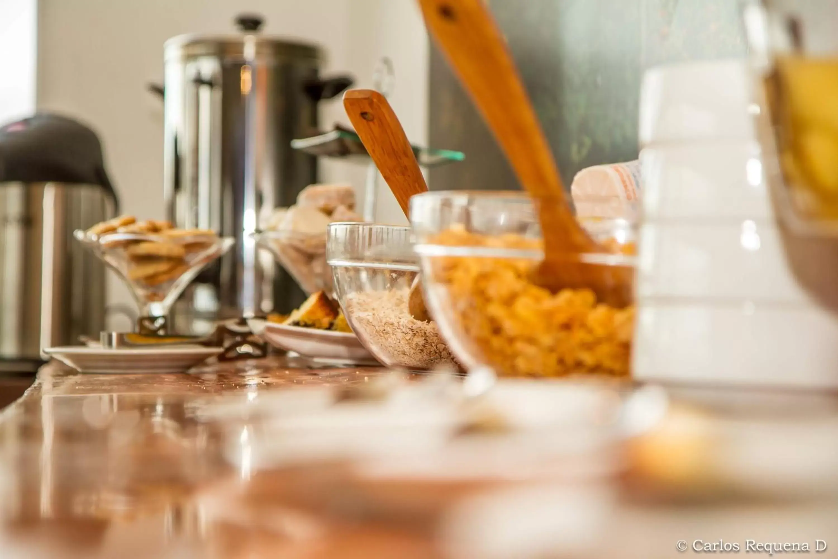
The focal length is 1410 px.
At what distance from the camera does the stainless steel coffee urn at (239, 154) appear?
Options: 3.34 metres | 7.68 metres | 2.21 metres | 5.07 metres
2.21 metres
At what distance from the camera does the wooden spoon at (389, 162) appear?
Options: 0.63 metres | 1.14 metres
1.14 metres
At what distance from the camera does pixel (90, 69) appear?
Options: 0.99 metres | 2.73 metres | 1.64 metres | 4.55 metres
2.73 metres
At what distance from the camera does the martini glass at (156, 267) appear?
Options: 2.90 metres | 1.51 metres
1.51 metres
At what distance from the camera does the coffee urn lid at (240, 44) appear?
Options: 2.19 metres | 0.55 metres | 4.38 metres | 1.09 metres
2.19 metres
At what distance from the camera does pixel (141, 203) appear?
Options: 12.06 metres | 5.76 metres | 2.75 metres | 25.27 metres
2.75 metres
